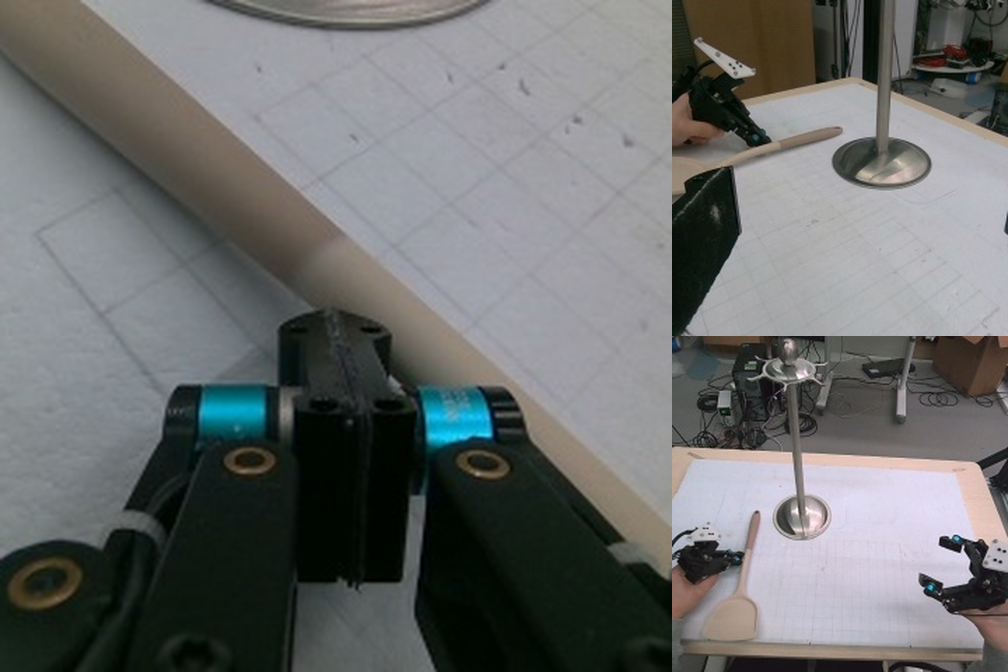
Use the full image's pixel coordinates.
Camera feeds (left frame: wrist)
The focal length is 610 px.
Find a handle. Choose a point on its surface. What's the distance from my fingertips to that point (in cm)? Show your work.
Where the fingertips would meet: at (321, 376), depth ≈ 11.4 cm
Handle: at (211, 169), depth ≈ 11.5 cm
Ahead = object depth - fingertip depth = 11.5 - 11.4 = 0.1 cm
Right of the fingertips ≈ -2.1 cm
Down from the fingertips ≈ -3.9 cm
Straight-line distance = √(ahead² + right² + down²) = √(0.1² + (-2.1)² + (-3.9)²) = 4.4 cm
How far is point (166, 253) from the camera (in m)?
0.12
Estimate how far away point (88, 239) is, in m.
0.12
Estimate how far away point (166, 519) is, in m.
0.07
